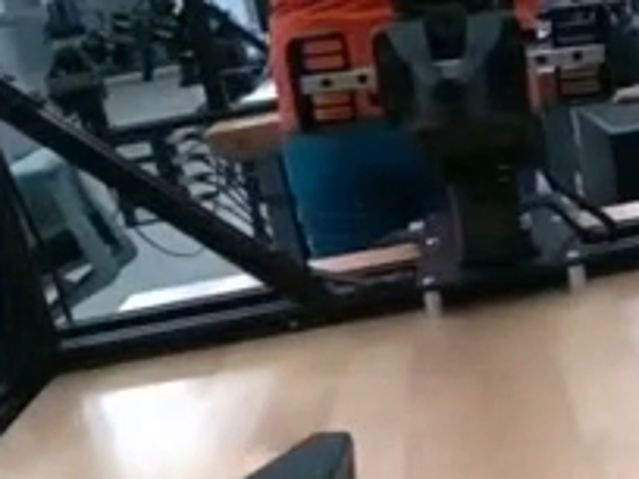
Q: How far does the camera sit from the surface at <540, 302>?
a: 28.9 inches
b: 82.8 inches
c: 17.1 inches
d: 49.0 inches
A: a
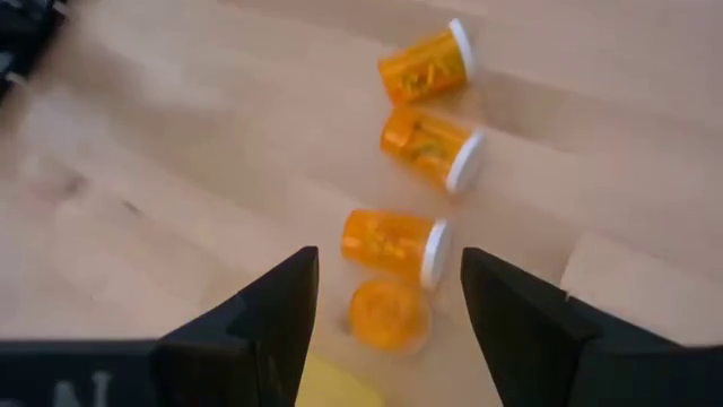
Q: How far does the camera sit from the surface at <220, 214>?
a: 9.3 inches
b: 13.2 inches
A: b
